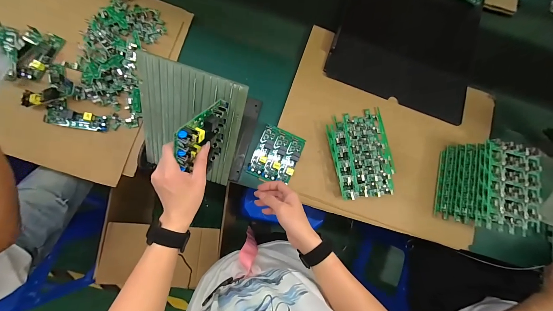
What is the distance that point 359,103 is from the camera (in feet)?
1.98

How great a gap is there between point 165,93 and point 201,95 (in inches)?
2.56

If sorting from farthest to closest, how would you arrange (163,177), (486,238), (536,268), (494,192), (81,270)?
1. (81,270)
2. (486,238)
3. (536,268)
4. (494,192)
5. (163,177)

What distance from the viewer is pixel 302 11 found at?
73.5 centimetres

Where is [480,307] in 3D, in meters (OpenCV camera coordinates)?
(0.550, 0.413, 0.660)

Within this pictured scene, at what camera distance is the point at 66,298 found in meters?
1.60

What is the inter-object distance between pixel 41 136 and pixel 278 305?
60.8 cm

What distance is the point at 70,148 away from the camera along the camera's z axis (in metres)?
0.54

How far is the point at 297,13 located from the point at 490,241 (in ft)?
2.85

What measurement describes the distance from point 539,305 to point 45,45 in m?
1.25

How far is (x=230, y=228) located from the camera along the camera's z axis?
949 mm

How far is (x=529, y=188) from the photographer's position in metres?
0.52

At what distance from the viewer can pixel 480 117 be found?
25.04 inches

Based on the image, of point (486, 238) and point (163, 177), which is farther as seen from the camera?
point (486, 238)

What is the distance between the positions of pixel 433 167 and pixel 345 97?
0.28 meters

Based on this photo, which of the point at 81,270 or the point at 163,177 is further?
the point at 81,270

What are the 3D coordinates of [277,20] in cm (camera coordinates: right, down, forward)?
(0.2, -31.1, 56.1)

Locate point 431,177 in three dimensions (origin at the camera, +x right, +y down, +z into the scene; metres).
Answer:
(0.385, 0.056, 0.607)

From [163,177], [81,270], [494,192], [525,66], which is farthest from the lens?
[81,270]

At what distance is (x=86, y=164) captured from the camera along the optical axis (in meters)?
0.54

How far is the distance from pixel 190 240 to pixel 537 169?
0.97 m

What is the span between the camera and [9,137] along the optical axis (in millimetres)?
528

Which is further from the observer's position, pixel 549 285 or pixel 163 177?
pixel 549 285
